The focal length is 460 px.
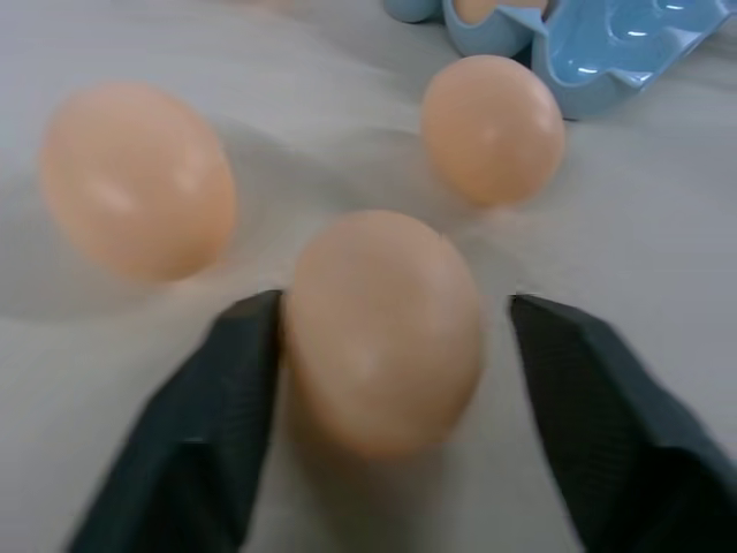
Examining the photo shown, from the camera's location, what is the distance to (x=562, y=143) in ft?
0.436

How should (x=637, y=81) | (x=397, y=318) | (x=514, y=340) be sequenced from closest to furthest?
(x=397, y=318) < (x=514, y=340) < (x=637, y=81)

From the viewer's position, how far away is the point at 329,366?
8.0cm

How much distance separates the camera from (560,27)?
0.181m

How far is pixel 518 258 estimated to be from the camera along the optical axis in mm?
137

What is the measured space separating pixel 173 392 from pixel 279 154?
10.0 centimetres

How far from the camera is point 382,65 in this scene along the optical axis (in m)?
0.195

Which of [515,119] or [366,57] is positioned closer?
[515,119]

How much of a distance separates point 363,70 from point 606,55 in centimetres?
10.2

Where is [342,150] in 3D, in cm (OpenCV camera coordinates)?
(-0.9, -4.4, 15.4)

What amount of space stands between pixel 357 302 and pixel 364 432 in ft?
0.075

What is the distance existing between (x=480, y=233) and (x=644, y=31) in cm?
14.5

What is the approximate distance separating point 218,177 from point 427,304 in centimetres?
5.5

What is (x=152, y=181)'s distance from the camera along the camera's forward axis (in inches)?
3.57

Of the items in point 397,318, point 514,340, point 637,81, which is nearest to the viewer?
point 397,318

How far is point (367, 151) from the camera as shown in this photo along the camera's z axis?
0.156m

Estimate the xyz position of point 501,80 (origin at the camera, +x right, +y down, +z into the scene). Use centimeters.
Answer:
(3.8, -5.6, 12.8)

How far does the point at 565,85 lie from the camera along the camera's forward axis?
17.5 centimetres

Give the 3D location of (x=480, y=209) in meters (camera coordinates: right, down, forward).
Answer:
(0.036, -0.023, 0.147)

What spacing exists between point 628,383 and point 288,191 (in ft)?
0.345

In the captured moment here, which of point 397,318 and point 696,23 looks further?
point 696,23

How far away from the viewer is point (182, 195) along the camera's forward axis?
0.306 feet

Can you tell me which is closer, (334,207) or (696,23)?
(334,207)
